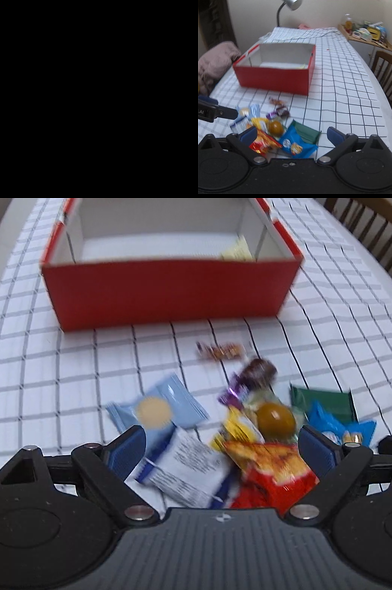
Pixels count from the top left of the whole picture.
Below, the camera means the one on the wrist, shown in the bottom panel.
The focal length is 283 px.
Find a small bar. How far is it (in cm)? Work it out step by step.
Location: (222, 350)
Edge pixels: (196, 351), (246, 352)
Size in the image = sqrt((246 - 196)**2 + (352 - 351)**2) = 50 px
Actual size ~ 5.8 cm
Distance = focal length * actual size / size in the image = 283 * 5.8 / 50 = 32.8 cm
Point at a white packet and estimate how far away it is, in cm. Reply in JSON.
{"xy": [183, 467], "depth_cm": 23.9}
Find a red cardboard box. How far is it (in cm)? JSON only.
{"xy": [169, 292], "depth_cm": 29.3}
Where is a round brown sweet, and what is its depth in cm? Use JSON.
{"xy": [276, 418], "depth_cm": 27.3}
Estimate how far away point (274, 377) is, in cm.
31.2
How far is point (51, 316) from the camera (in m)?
0.32
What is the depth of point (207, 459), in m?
0.25
